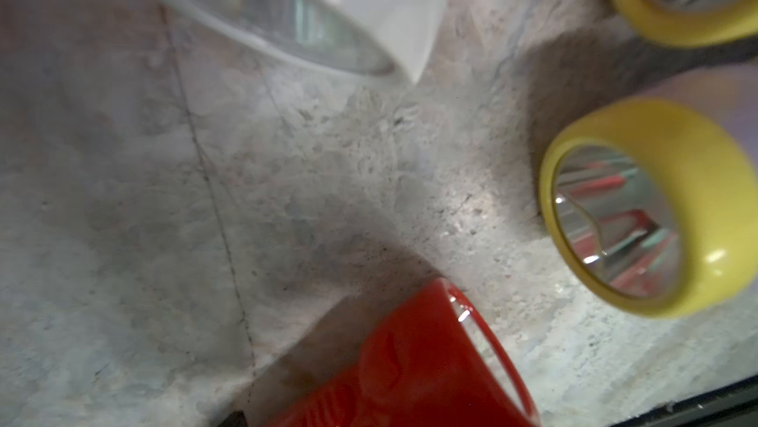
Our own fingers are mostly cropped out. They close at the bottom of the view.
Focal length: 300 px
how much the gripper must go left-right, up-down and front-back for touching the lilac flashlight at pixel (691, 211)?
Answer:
0.064 m right / 0.068 m up / 0.005 m back.
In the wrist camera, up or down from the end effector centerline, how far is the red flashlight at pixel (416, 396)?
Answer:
0.021 m up.
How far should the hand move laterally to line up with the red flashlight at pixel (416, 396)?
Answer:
0.011 m right.
